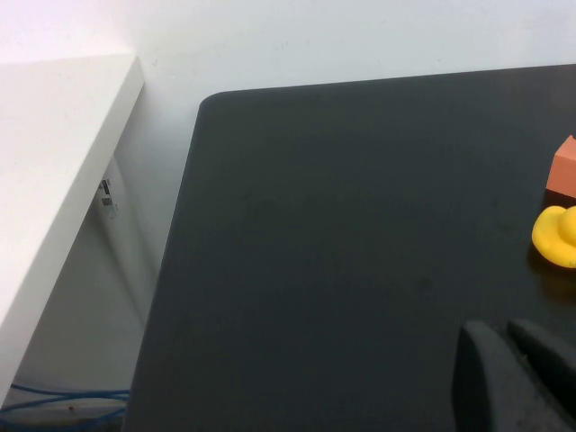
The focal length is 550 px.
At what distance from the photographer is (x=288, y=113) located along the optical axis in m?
0.674

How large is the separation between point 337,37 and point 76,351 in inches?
34.05

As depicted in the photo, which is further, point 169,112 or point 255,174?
point 169,112

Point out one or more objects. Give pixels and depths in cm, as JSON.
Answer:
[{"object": "white shelf", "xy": [54, 172], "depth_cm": 50.6}]

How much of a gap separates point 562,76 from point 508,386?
707mm

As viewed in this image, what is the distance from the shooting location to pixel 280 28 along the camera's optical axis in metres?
0.703

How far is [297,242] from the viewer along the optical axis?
18.90 inches

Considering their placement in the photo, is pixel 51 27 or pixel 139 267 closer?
pixel 51 27

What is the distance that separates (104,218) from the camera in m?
0.817

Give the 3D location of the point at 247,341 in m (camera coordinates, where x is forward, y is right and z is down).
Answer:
(0.397, -0.031, 0.087)

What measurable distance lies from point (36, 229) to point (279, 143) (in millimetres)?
280

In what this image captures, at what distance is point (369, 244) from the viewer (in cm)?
47.0

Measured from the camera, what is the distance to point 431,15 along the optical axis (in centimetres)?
69.0

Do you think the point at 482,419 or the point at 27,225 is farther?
the point at 27,225

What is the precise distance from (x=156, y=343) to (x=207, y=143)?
29.2 centimetres

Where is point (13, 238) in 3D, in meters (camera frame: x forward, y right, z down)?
(0.428, -0.214, 0.014)

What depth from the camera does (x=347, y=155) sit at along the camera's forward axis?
0.587 m

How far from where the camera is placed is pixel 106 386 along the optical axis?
1.269 metres
